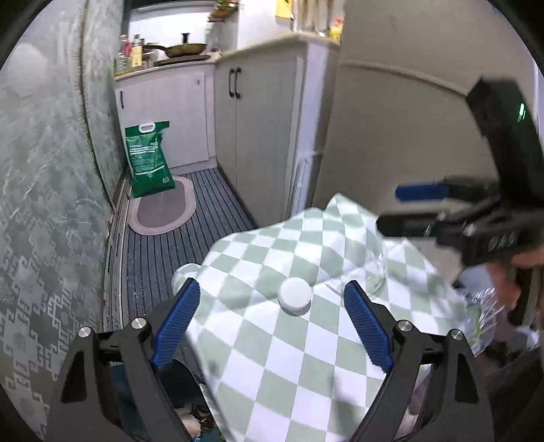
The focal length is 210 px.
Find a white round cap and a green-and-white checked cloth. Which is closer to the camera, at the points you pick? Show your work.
White round cap: pixel (294, 296), depth: about 18.1 cm
Green-and-white checked cloth: pixel (272, 340), depth: about 15.7 cm
Compare the depths: 15.7 < 18.1
Answer: green-and-white checked cloth
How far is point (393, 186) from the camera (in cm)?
33.1
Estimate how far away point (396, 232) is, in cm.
12.1
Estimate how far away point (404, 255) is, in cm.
22.5
